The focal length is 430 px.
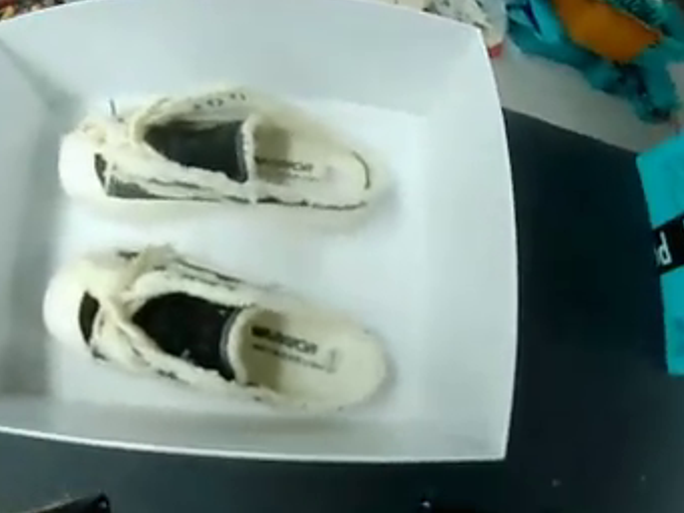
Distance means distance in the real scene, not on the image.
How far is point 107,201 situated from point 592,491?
0.57m

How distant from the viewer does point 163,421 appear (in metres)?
0.24

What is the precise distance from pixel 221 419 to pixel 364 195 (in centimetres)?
20.5

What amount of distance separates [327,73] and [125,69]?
0.17m

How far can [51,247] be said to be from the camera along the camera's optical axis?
313mm

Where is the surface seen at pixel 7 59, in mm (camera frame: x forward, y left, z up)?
(237, 248, 183)

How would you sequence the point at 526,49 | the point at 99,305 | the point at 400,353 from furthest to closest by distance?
the point at 526,49, the point at 400,353, the point at 99,305

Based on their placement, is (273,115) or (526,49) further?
(526,49)

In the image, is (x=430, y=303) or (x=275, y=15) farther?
(x=430, y=303)

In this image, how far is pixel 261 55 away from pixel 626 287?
0.45 metres

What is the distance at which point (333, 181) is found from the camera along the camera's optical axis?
347 mm

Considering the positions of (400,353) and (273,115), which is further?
(400,353)

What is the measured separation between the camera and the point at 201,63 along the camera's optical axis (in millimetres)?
316

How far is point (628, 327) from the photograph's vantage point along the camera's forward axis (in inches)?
16.42

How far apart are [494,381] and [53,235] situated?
0.37 m

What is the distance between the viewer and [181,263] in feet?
0.99

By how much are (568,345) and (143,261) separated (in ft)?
1.31

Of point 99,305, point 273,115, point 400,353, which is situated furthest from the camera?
point 400,353

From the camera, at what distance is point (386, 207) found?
0.38 meters

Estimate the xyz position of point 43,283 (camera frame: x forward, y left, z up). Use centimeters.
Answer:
(30.5, 25.7, -1.1)

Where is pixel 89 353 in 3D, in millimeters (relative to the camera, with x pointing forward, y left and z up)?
(263, 182, -64)

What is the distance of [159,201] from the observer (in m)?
0.32

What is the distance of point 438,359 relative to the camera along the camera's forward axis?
1.046ft
